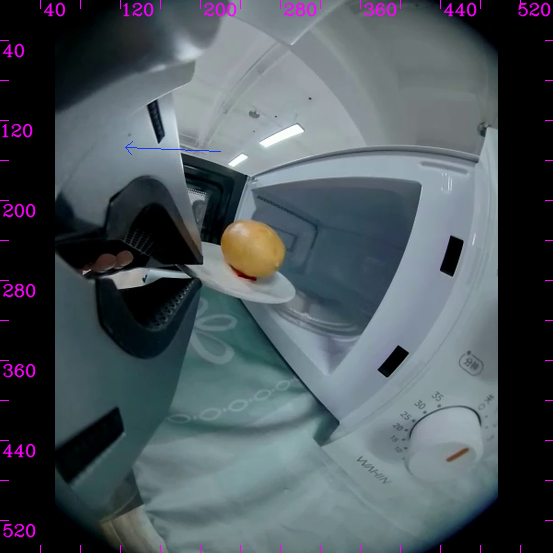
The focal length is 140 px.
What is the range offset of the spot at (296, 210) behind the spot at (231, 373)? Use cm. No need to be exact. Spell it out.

twenty centimetres

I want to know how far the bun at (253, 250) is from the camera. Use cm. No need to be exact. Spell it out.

fourteen centimetres

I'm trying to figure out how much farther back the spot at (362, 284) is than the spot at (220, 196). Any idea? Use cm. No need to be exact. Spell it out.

eight centimetres

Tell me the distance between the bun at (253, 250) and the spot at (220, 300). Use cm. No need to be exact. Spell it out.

fifteen centimetres

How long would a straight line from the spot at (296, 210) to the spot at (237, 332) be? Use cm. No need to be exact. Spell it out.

thirty centimetres

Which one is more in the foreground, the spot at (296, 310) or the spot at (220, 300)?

the spot at (296, 310)

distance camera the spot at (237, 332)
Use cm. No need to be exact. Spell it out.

nineteen centimetres

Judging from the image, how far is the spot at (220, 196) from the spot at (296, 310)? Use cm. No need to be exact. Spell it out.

twenty-six centimetres

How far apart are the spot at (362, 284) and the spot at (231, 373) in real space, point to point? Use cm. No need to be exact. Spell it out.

thirty-four centimetres

